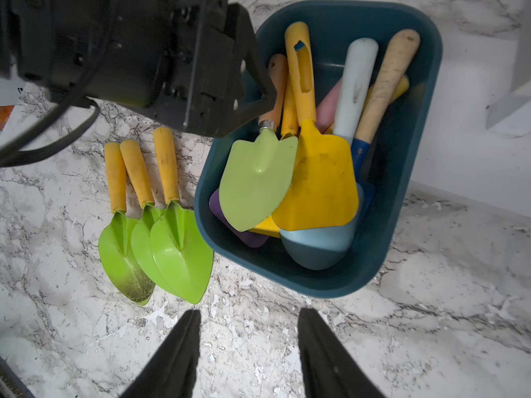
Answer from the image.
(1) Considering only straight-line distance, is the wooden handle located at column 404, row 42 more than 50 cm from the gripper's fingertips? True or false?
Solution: False.
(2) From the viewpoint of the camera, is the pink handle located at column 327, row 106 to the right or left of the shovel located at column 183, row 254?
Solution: Right.
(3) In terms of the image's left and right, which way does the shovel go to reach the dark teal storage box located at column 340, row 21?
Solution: Right.
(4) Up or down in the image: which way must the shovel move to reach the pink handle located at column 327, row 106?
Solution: Up.
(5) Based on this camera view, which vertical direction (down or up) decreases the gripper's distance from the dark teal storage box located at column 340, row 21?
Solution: Up.
